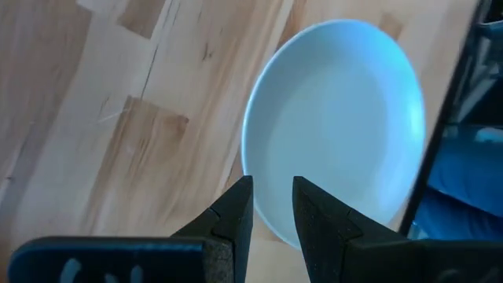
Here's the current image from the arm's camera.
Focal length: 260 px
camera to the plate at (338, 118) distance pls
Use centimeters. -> The plate sits 23.9cm from the camera.
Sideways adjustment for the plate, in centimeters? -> With respect to the gripper tips, the lateral displacement of the plate is 6.9cm right.
